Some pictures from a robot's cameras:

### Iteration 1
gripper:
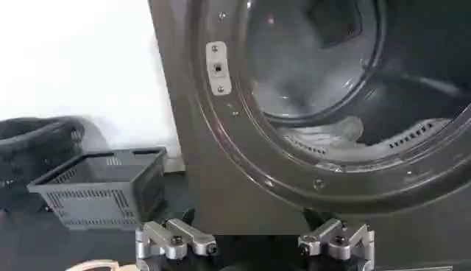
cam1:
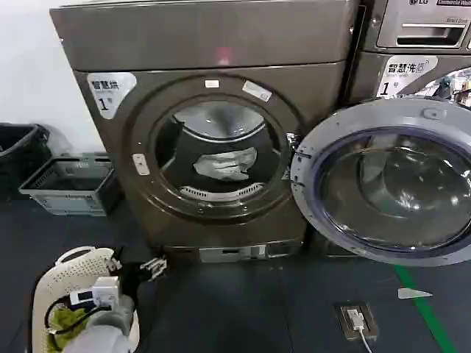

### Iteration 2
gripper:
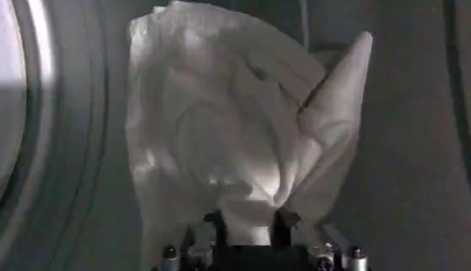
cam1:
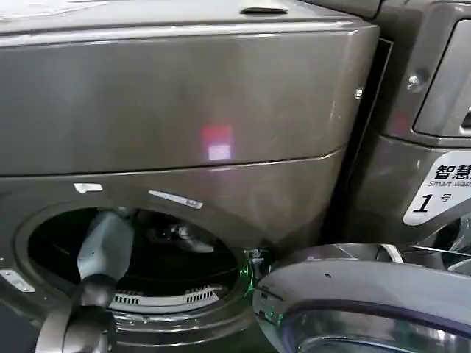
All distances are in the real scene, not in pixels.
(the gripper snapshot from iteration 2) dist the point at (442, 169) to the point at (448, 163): 0.7 centimeters
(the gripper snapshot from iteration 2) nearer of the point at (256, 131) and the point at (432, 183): the point at (256, 131)
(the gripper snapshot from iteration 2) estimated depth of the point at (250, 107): 19.7 centimeters
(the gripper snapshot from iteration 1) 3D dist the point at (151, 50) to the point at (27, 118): 48.5 centimeters
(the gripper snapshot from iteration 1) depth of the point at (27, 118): 78.9 centimeters
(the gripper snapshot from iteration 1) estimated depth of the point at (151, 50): 70.7 centimeters
